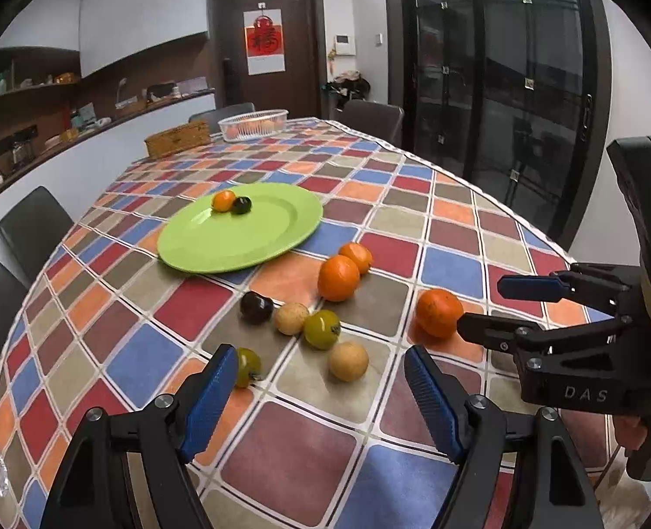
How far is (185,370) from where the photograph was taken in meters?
0.179

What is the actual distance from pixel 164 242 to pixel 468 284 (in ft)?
1.163

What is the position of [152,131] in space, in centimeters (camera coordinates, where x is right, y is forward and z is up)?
(-125.5, 148.1, 99.2)

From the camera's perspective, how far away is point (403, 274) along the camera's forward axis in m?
0.260

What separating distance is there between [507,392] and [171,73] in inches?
97.30

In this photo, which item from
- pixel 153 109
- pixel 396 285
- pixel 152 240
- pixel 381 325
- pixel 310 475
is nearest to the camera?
pixel 310 475

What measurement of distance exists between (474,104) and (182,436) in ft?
5.451

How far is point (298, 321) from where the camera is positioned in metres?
0.195

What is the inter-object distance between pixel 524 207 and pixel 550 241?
1.045m

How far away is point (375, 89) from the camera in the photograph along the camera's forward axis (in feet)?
5.955

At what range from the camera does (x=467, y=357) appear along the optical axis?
18.1 cm

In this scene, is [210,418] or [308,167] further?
[308,167]

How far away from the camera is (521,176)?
102.4 cm

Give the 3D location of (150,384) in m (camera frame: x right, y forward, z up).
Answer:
(-0.142, 0.166, -0.095)

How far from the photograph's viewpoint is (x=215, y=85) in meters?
1.668

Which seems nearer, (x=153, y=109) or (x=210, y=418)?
(x=210, y=418)

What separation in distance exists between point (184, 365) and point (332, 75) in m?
2.498

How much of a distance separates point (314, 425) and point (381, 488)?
0.061m

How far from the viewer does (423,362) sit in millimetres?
96

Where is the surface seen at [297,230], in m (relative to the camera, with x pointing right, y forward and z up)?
(-0.032, 0.301, 0.039)

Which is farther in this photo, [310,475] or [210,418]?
[310,475]

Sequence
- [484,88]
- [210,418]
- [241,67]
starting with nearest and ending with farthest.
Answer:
[210,418] → [484,88] → [241,67]

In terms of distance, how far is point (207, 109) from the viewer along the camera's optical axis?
1.574 m
